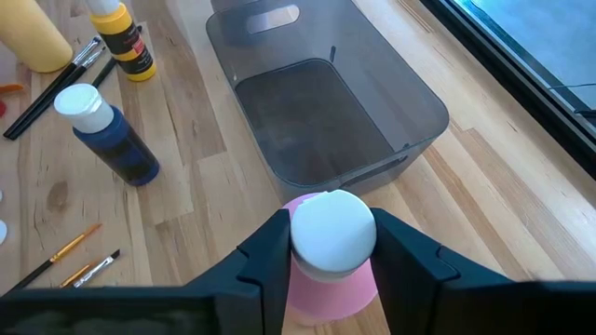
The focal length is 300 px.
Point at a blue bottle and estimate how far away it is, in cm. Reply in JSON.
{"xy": [102, 128], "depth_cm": 21.0}
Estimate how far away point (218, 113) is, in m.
0.318
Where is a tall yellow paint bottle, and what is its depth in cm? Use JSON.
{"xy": [110, 17], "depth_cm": 27.1}
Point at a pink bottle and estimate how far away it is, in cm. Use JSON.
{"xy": [331, 291], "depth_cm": 10.5}
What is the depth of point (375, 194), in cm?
27.7
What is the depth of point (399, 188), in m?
0.282
